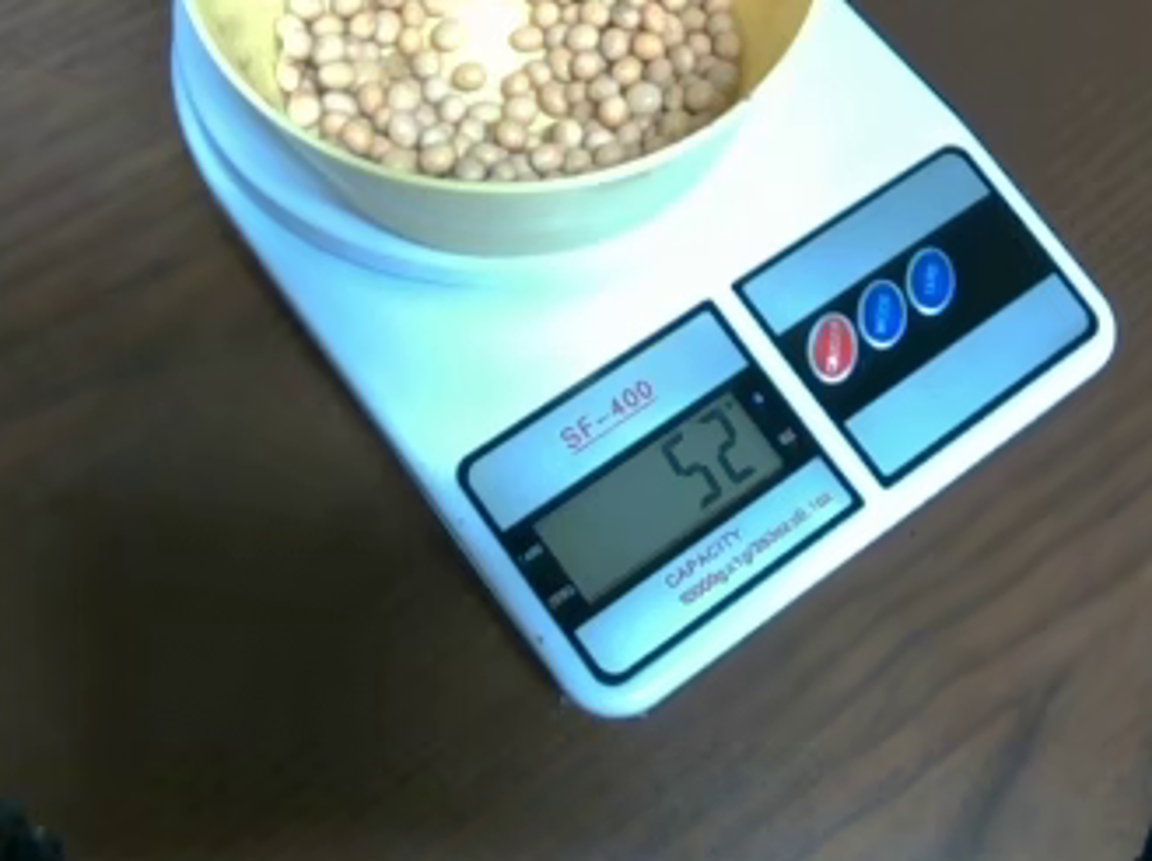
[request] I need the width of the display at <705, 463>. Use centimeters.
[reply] 2.0 centimeters
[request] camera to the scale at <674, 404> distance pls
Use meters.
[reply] 0.241 meters
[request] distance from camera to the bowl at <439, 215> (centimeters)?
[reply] 21.4 centimeters
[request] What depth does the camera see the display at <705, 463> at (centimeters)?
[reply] 23.9 centimeters
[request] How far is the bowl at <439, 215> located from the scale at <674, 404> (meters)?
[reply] 0.063 meters
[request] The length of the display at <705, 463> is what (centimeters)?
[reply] 5.1 centimeters
